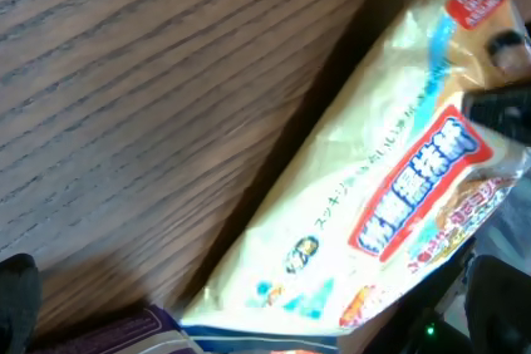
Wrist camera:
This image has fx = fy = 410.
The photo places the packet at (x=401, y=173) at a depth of 0.198 m.
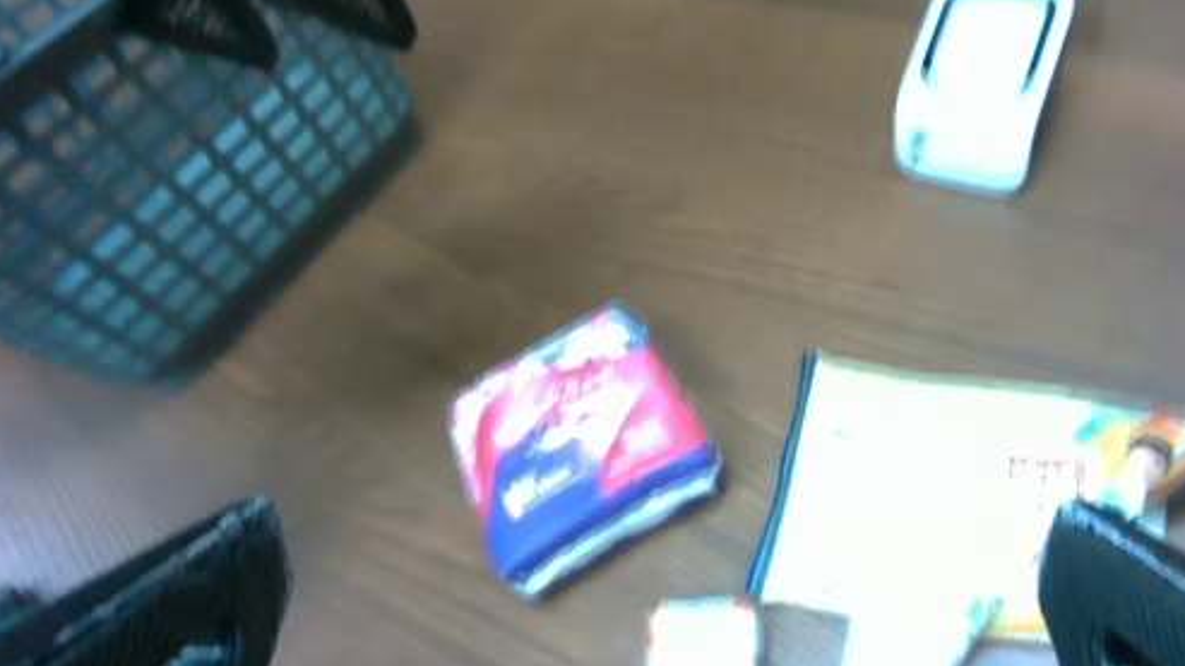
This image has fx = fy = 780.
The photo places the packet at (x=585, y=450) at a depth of 0.428 m.
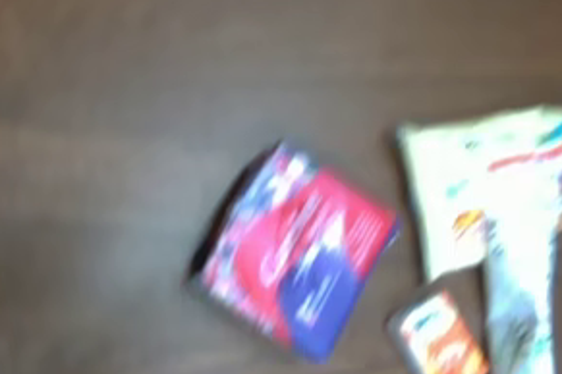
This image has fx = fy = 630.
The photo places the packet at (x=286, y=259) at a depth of 0.472 m.
